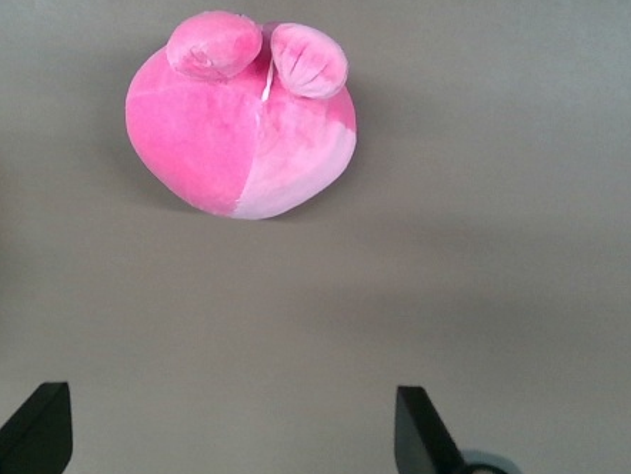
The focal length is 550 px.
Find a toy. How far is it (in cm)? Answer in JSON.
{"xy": [241, 112], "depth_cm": 37.3}
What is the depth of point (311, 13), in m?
0.499
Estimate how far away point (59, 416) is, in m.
0.158
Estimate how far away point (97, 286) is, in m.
0.548
